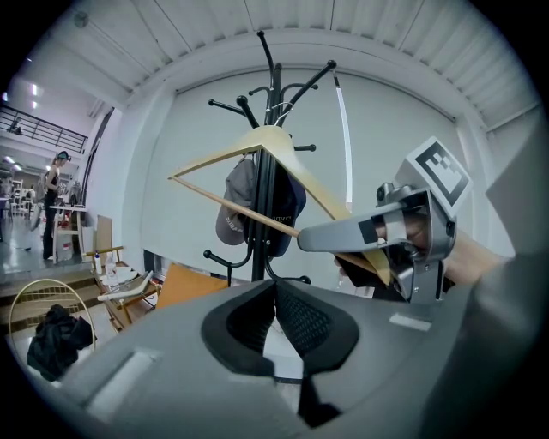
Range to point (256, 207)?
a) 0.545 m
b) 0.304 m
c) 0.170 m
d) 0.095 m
b
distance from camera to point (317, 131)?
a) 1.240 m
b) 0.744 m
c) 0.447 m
b
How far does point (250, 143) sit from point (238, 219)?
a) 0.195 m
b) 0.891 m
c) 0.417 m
a
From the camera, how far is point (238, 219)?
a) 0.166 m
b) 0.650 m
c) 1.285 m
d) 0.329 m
d
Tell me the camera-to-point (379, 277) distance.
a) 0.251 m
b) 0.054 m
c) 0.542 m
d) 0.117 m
d
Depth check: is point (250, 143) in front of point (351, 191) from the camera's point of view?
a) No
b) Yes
b
